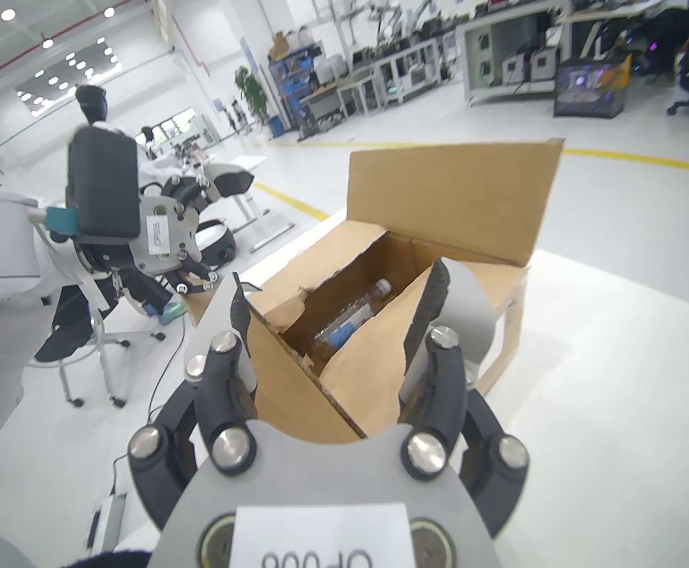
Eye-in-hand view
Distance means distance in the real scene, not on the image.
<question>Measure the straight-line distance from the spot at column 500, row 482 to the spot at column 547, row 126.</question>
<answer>116.1 in</answer>
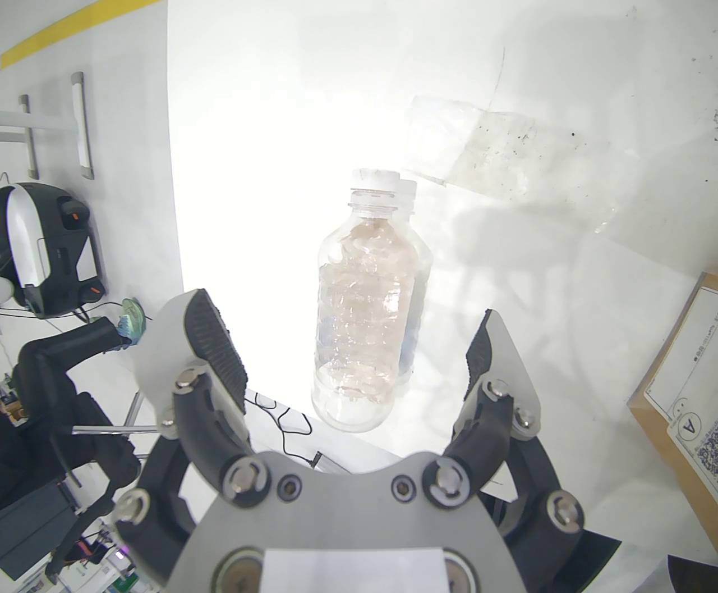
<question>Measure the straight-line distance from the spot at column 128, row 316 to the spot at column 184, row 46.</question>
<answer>64.2 in</answer>
